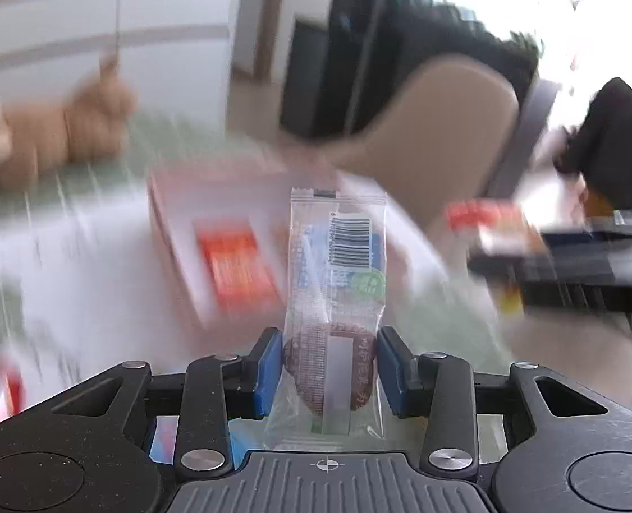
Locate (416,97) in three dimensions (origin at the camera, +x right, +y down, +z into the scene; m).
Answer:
(0.290, -0.456, 1.127)

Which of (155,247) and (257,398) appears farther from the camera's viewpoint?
(155,247)

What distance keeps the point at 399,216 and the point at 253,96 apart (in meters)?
2.642

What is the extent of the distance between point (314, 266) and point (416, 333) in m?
0.273

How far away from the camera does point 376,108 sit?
2498 mm

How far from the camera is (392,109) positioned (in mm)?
1197

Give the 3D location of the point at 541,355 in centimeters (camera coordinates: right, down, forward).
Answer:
(88.3, 40.0, 145.3)

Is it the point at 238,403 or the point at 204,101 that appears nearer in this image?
the point at 238,403

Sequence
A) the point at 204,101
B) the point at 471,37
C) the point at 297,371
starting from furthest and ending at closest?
the point at 471,37 → the point at 204,101 → the point at 297,371

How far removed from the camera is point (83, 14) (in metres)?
0.963

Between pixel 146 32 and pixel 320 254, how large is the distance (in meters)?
1.343

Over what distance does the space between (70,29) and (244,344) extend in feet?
3.914

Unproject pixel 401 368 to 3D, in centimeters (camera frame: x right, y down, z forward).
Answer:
(2.2, 2.9, 10.5)

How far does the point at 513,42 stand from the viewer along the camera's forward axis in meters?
1.604

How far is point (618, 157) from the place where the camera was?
46.68 inches

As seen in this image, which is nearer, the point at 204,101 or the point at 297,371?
the point at 297,371

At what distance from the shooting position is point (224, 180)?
0.450 metres

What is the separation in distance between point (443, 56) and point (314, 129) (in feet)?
2.799

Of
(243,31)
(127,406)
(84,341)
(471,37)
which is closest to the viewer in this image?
(127,406)

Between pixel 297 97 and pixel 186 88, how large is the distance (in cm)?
109.0

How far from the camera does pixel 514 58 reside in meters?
1.595

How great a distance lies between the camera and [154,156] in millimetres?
553

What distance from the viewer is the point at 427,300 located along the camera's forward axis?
1.397 feet
